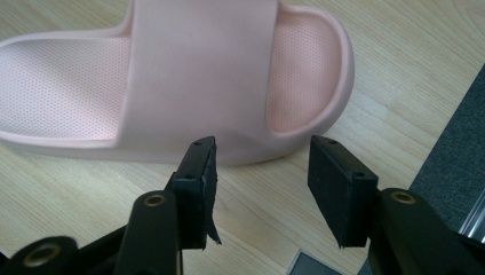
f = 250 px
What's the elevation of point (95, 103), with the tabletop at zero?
3 centimetres.
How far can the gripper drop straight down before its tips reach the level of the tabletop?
8 centimetres.
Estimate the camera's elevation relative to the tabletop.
19 centimetres.
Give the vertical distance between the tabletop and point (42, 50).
3 centimetres.
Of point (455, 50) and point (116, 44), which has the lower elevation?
Point (455, 50).
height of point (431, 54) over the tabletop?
0 centimetres.
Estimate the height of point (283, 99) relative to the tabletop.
3 centimetres.
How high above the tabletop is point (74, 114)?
3 centimetres.
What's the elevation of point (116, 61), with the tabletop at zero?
3 centimetres.
